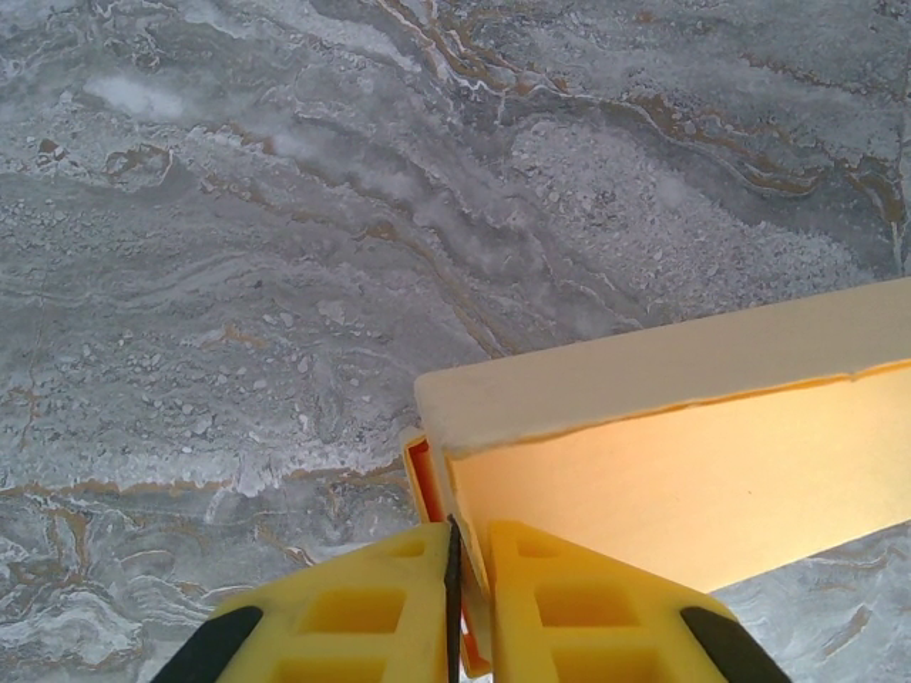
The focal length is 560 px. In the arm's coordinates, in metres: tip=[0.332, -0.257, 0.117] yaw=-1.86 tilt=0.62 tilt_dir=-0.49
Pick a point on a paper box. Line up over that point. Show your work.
Paper box: pixel (669, 470)
Spot straight below the gripper: (428, 492)
Error right in the image ≈ 0.032 m
Error up in the image ≈ 0.014 m
Image right, in the arm's axes = (cos(yaw), sin(yaw)) = (cos(-1.86), sin(-1.86)) = (-0.285, -0.958)
Image up, in the arm's axes = (-sin(yaw), cos(yaw)) = (0.958, -0.285)
Move = error right × image right + error up × image up = 0.032 × (-0.285, -0.958) + 0.014 × (0.958, -0.285) = (0.004, -0.035) m
New position = tip + move = (0.332, -0.257) + (0.004, -0.035) = (0.336, -0.292) m
Distance to move = √(0.004² + (-0.035)²) = 0.035 m
Lined up before moving (within 0.02 m)? 0.035 ≥ 0.02, so no
